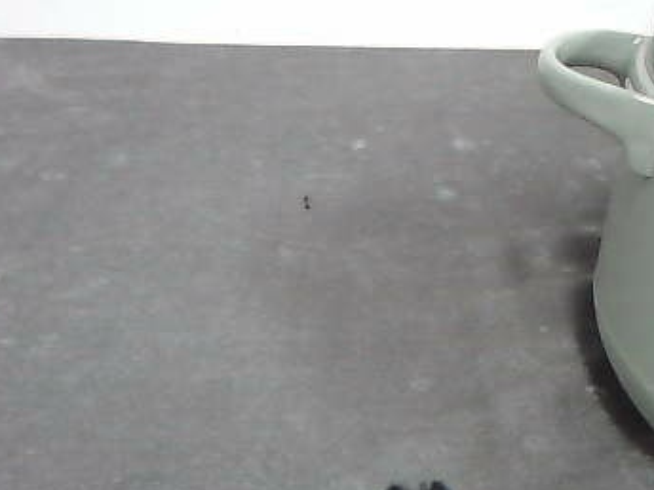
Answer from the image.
Looking at the point at (143,198) and the bare grey desk located at (135,340), the camera sits closer to the bare grey desk located at (135,340).
Of the point at (356,420) and the point at (421,266), the one sitting further away is the point at (421,266).
